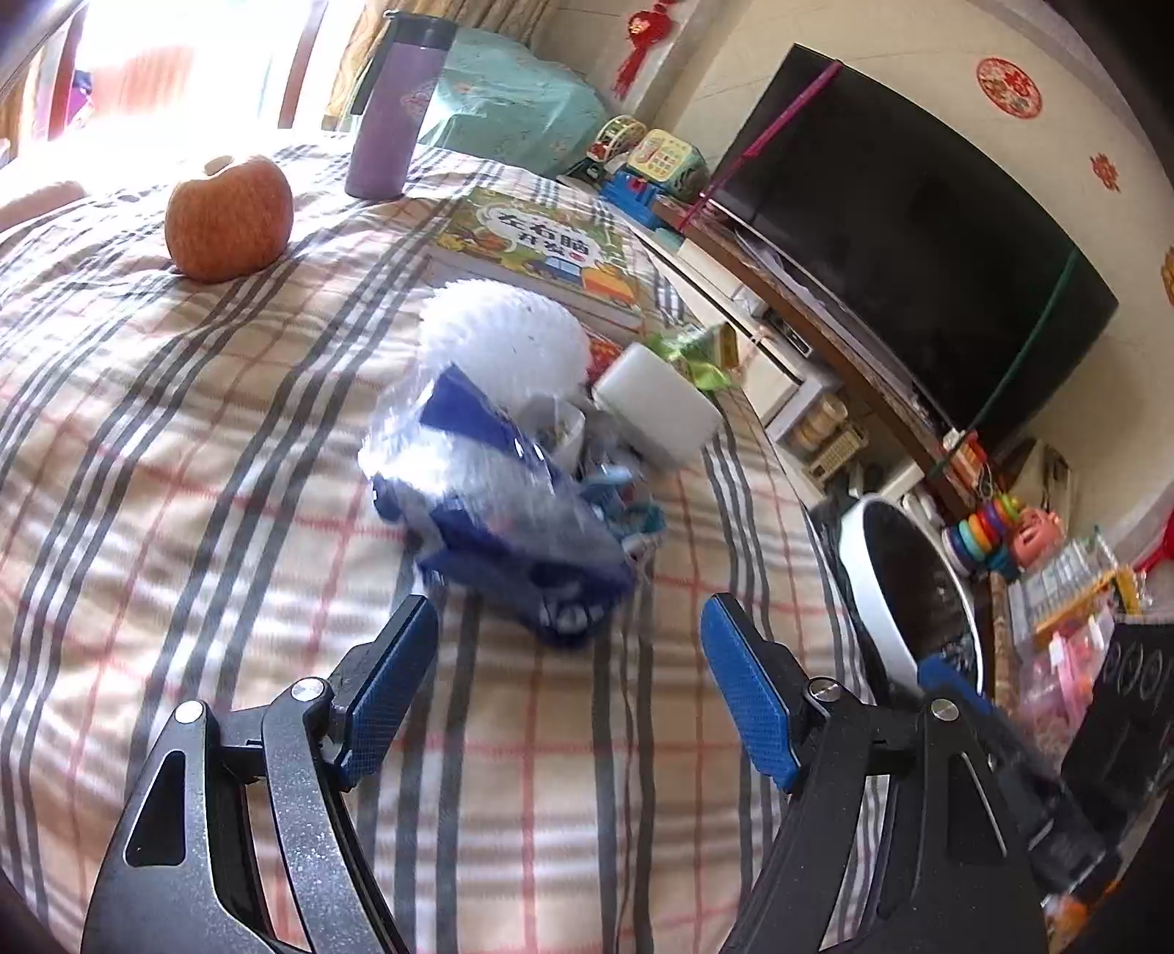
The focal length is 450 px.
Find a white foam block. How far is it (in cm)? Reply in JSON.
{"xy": [656, 414], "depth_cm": 17.3}
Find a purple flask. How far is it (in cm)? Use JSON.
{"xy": [392, 110], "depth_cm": 27.9}
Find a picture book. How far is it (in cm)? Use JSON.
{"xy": [543, 249], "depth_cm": 32.6}
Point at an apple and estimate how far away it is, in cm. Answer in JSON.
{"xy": [227, 217], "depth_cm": 17.6}
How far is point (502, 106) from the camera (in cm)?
119.5
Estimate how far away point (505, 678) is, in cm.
14.6
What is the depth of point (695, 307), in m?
1.201
